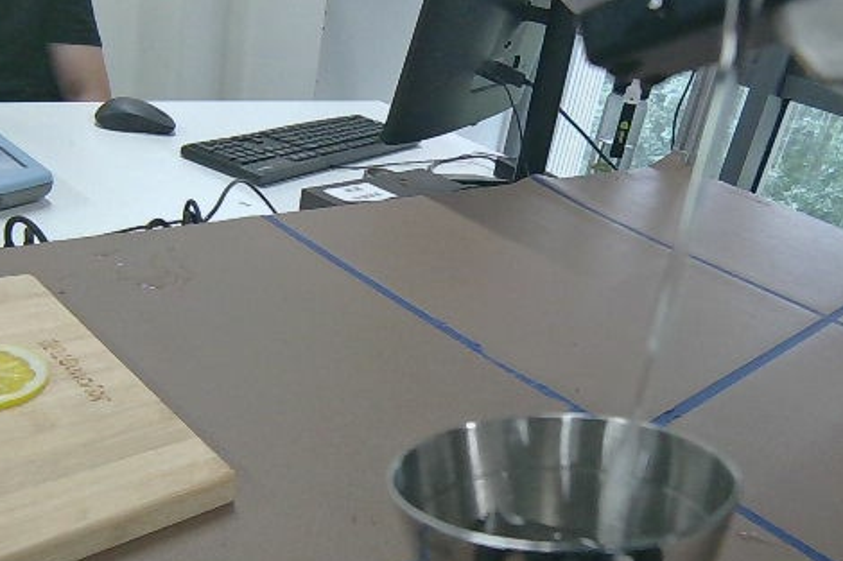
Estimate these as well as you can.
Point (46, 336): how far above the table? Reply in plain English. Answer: It's 17 mm up.
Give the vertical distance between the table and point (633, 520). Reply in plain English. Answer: Its height is 195 mm.
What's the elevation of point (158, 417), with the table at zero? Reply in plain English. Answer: It's 17 mm up.
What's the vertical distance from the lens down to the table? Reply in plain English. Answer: The camera is at 277 mm.
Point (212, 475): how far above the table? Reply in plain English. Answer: It's 17 mm up.
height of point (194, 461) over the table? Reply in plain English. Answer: It's 17 mm up.
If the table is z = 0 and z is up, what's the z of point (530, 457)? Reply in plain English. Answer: It's 199 mm up.
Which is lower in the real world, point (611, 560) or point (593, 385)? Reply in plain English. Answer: It's point (593, 385).
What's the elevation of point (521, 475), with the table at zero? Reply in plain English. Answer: It's 196 mm up.
